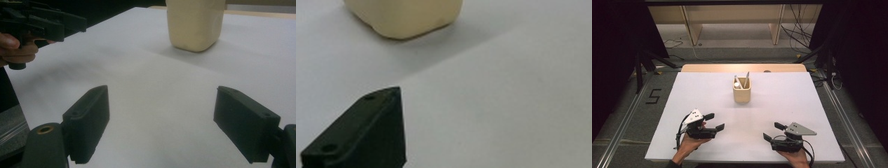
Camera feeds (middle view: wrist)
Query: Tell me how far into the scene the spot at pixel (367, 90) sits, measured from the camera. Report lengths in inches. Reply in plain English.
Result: The spot at pixel (367, 90) is at a depth of 9.0 in.
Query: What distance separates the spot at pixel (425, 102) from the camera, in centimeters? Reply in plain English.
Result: From the viewpoint of this photo, the spot at pixel (425, 102) is 22.6 cm away.
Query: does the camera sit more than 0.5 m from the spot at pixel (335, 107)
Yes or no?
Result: No.
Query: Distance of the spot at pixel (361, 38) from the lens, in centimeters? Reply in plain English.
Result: The range from the camera to the spot at pixel (361, 38) is 27.2 cm.
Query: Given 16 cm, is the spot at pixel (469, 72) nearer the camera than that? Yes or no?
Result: No.
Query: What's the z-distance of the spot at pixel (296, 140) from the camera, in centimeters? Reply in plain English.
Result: The estimated depth of the spot at pixel (296, 140) from the camera is 19.4 cm.
